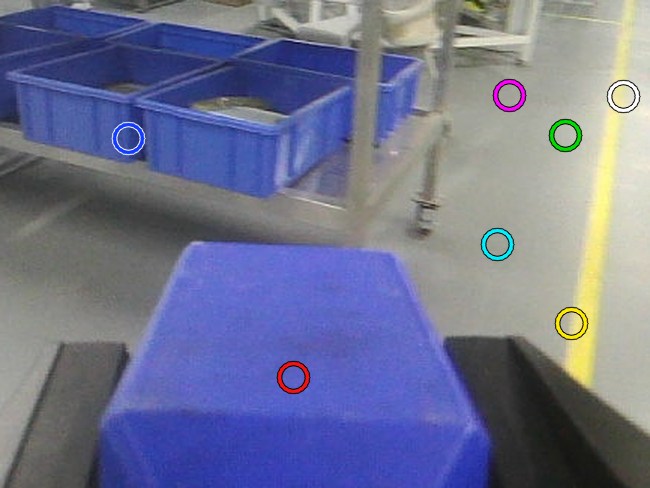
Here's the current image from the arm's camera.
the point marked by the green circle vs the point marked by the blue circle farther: the point marked by the green circle
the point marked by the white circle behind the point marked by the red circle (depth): 11.7 ft
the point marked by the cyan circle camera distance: 7.6 ft
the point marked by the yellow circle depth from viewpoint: 6.5 ft
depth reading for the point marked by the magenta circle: 11.8 ft
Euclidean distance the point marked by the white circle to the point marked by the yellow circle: 6.8 ft
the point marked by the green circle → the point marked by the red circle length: 10.7 ft
